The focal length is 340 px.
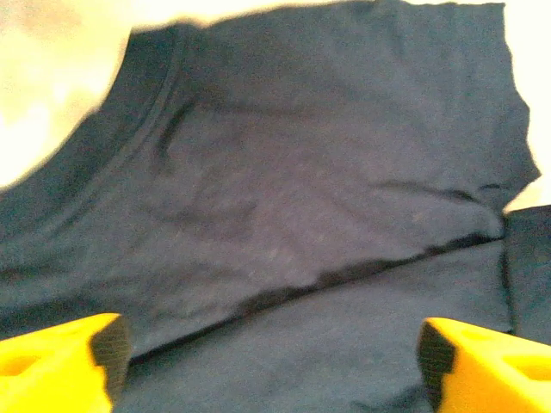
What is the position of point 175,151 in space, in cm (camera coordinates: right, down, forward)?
(-5.6, -3.4, 19.9)

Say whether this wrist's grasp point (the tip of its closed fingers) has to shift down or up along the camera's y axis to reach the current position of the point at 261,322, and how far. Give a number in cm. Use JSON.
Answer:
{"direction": "down", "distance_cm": 3.8}

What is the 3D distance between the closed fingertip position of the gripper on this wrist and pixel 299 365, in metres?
0.154

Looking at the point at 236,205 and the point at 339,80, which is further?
the point at 339,80

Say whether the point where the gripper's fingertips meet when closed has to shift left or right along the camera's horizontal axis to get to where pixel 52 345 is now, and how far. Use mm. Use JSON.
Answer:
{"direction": "left", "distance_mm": 48}

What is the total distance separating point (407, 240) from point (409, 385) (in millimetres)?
117

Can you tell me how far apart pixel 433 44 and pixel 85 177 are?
30.2cm

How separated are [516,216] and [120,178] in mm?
365

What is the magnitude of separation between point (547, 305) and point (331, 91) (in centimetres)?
30.3

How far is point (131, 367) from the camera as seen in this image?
184 millimetres

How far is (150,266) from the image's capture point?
190 mm

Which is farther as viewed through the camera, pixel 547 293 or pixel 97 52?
pixel 547 293

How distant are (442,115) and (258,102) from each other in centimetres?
18.0

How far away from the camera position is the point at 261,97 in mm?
224

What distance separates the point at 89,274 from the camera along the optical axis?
0.177 m

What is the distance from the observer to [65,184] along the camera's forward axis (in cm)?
17.4

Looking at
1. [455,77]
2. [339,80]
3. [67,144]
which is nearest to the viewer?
[67,144]

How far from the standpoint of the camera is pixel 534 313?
0.329 metres

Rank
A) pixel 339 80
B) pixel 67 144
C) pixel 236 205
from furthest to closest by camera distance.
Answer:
pixel 339 80 → pixel 236 205 → pixel 67 144

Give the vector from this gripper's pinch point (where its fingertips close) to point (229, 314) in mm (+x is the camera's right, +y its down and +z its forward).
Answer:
(-26, 31, 116)

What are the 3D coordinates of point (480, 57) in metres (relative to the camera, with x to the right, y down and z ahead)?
(0.207, -0.149, 0.328)

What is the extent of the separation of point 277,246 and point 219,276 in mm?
43

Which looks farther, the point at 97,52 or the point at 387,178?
the point at 387,178

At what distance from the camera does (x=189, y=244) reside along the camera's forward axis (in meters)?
0.201

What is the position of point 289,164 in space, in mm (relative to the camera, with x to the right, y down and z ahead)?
(14, -30, 232)

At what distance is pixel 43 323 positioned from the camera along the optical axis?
6.58 inches

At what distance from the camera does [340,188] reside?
24.9cm
